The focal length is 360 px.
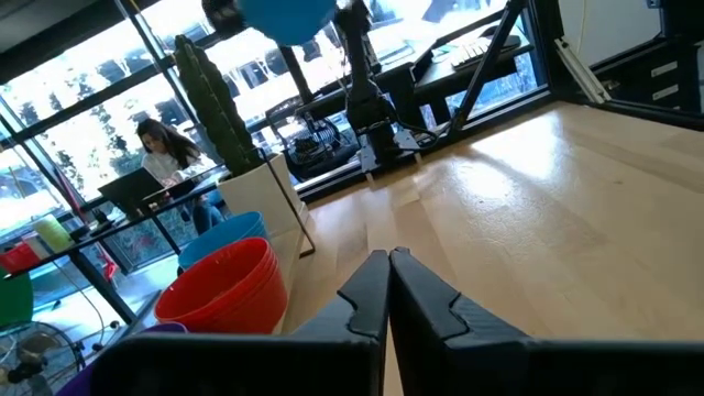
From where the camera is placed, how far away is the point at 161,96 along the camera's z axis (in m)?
3.282

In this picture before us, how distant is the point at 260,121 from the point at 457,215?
3157 millimetres

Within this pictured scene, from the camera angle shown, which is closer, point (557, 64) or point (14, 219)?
point (557, 64)

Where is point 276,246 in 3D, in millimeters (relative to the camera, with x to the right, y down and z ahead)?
(-117, 67, 529)

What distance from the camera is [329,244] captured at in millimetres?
579

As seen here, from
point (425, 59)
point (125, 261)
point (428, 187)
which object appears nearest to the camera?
point (428, 187)

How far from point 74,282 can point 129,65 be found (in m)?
1.996

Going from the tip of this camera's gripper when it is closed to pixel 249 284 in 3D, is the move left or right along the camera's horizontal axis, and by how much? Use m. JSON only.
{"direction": "left", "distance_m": 0.102}

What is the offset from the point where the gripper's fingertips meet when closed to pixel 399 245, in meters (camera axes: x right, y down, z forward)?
(0.051, 0.041, 0.378)

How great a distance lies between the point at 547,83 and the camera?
28.91 inches

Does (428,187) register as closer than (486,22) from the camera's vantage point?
Yes

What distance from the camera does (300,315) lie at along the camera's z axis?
43.7 centimetres

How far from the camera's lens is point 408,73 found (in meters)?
1.150

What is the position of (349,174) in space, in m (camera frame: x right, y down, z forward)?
(-0.014, -0.063, 0.827)

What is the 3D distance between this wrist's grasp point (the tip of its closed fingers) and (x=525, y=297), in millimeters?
263

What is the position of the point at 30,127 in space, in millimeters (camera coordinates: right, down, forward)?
(-2988, -685, 3234)

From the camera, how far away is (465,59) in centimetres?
114.6

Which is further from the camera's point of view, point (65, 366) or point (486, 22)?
point (486, 22)

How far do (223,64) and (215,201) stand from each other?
1.270 meters

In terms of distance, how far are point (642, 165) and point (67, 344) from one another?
2.907m

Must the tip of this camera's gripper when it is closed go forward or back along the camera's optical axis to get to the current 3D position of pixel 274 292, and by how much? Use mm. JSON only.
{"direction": "forward", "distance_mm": 230}

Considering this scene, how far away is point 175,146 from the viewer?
2872 millimetres

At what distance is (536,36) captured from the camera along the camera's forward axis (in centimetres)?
69.7

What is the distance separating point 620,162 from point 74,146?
419.7 centimetres

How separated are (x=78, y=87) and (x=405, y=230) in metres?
3.878

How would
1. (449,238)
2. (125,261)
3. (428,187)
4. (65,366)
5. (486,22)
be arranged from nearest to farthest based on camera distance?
(449,238) < (428,187) < (65,366) < (486,22) < (125,261)

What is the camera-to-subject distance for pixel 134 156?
3.421 m
